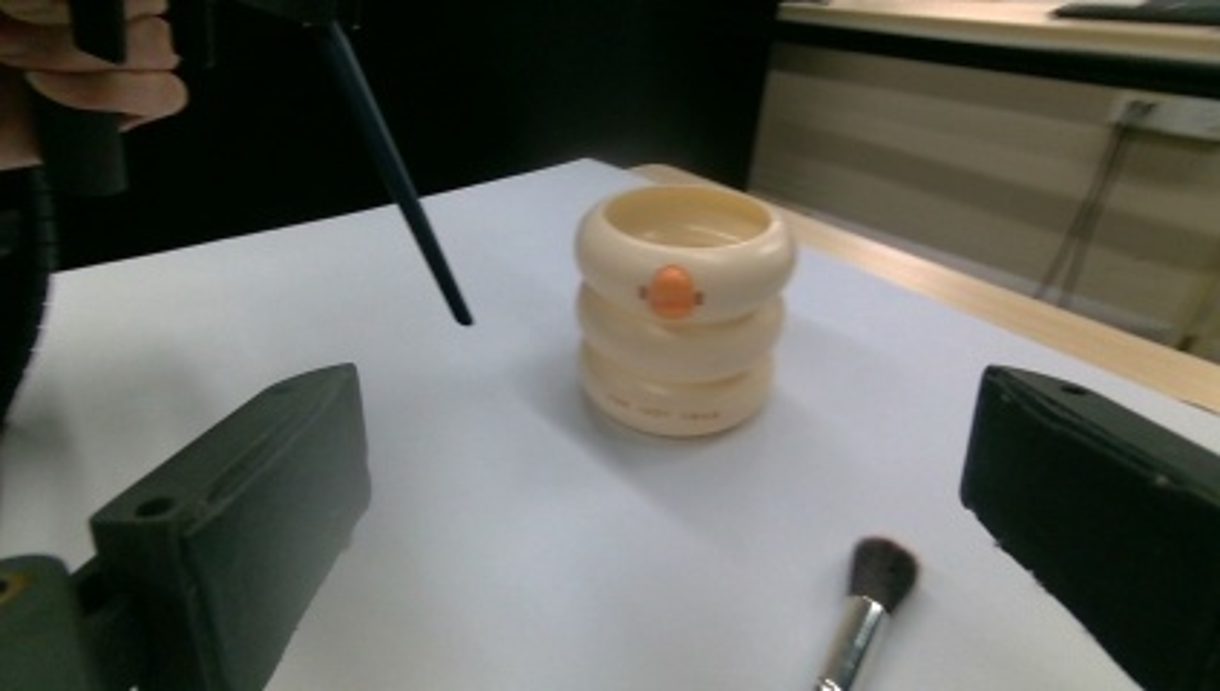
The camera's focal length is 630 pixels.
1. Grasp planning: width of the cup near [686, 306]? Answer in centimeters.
Probably around 10 cm.
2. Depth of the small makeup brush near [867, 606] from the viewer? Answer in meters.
Around 0.22 m.
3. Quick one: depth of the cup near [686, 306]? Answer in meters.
Close to 0.25 m.
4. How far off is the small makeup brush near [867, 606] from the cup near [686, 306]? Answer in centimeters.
Roughly 13 cm in a straight line.
